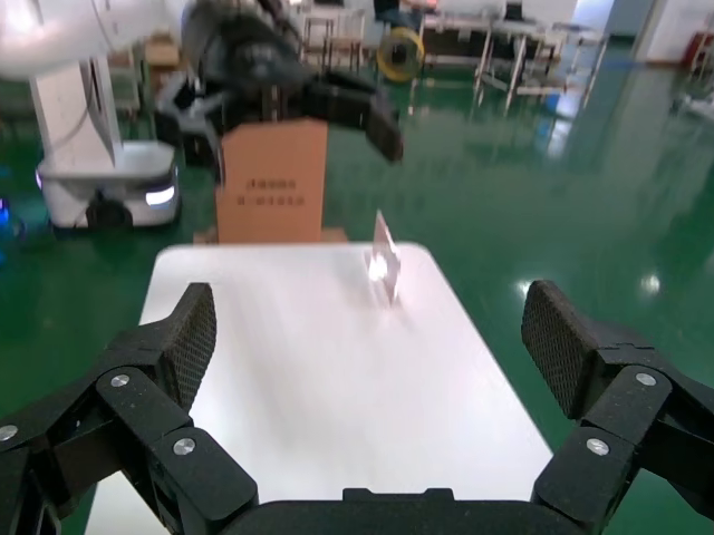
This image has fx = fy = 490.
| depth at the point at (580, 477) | 7.4 centimeters. |
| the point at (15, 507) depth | 7.0 centimeters. |
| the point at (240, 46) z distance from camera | 33.4 centimeters. |
